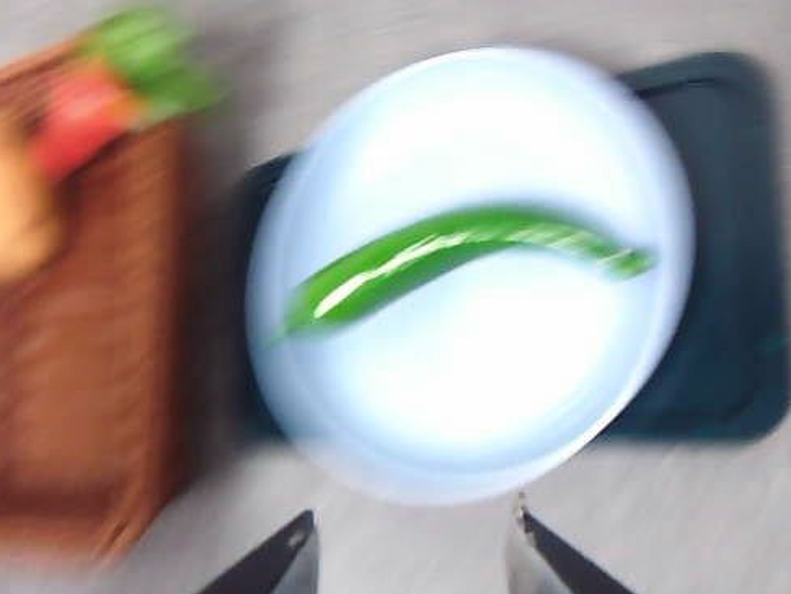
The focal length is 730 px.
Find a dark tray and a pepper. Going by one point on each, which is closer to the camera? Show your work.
Dark tray: at (721, 382), depth ≈ 29.1 cm
Pepper: at (380, 271), depth ≈ 33.1 cm
Comparison: 29.1 < 33.1
Answer: dark tray
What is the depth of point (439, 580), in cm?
33.7
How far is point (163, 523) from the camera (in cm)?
41.6
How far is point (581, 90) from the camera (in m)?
0.299
